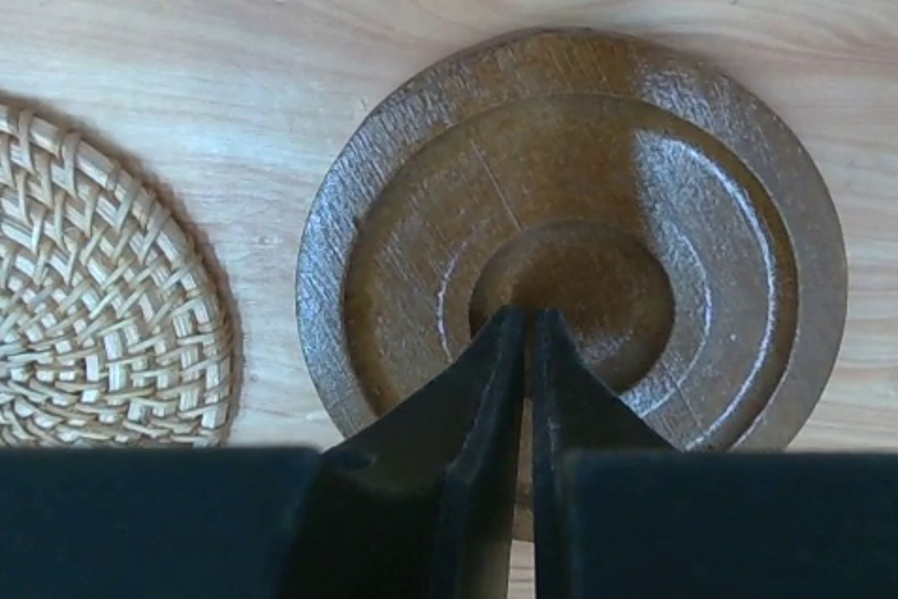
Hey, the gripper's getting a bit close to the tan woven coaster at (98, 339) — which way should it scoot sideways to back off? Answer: right
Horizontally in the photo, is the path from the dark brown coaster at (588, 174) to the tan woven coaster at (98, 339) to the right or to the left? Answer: left
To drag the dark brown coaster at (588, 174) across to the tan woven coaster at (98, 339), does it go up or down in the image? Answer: down
